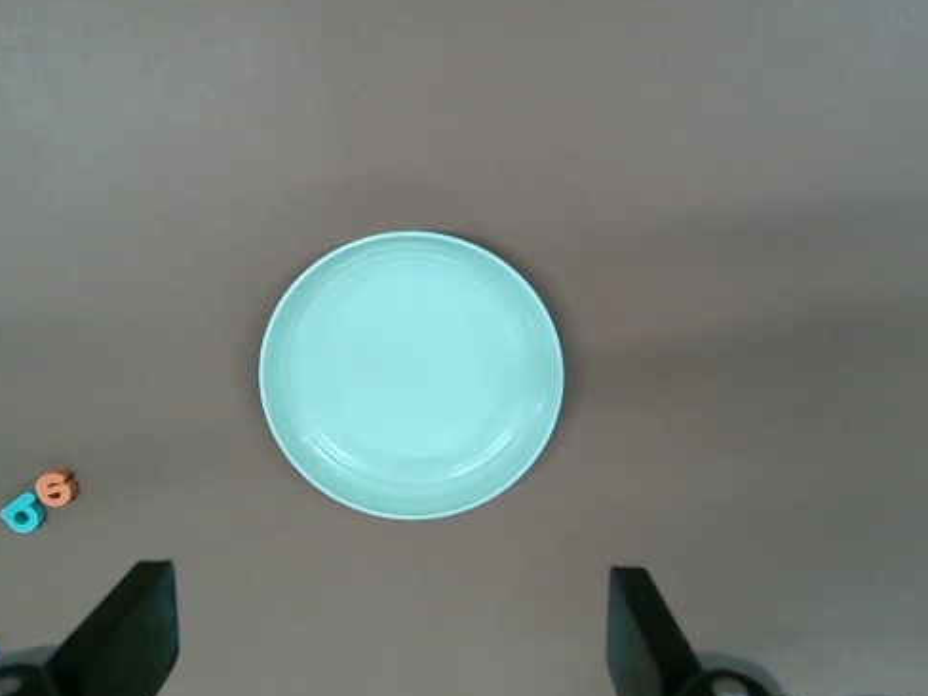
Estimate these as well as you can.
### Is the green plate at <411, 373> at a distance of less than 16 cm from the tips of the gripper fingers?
No.

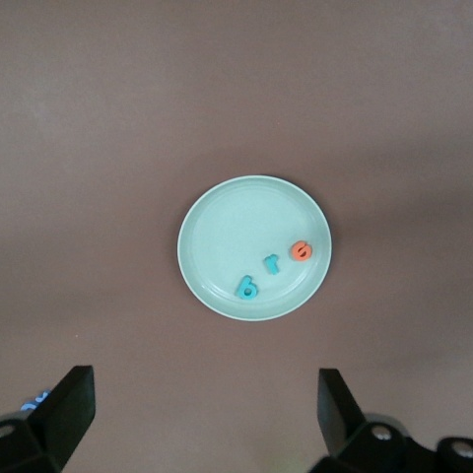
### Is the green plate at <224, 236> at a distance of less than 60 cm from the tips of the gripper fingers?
Yes.

